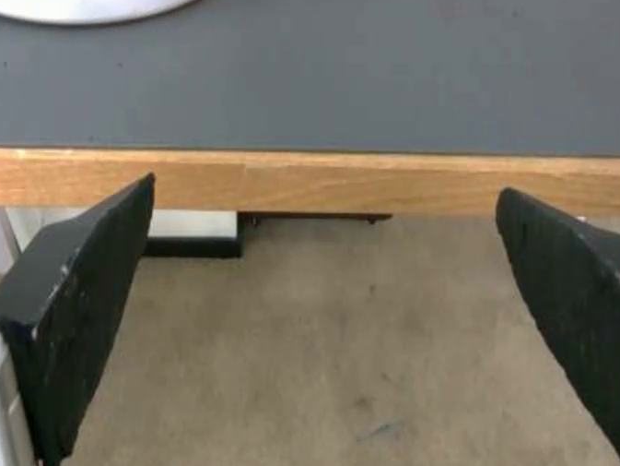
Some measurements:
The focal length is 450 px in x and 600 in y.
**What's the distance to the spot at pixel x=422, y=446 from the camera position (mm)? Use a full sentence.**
Along the camera's viewing axis, the spot at pixel x=422, y=446 is 918 mm out.

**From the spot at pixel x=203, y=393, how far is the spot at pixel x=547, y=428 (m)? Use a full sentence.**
The distance separating the spot at pixel x=203, y=393 and the spot at pixel x=547, y=428 is roughly 0.718 m.

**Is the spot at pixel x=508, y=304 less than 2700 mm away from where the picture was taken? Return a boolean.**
True

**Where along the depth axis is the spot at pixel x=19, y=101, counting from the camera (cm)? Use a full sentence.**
The distance between the lens and the spot at pixel x=19, y=101 is 20.1 cm.

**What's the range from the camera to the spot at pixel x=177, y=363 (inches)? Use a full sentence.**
The camera is separated from the spot at pixel x=177, y=363 by 37.8 in.

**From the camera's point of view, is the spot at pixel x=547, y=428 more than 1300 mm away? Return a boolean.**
False

